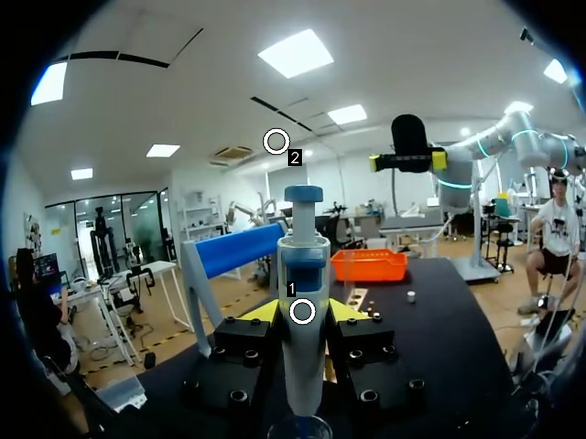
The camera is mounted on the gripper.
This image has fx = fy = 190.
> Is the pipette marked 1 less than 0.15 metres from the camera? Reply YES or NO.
YES.
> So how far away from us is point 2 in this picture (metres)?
About 3.98 metres.
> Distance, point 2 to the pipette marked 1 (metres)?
About 4.40 metres.
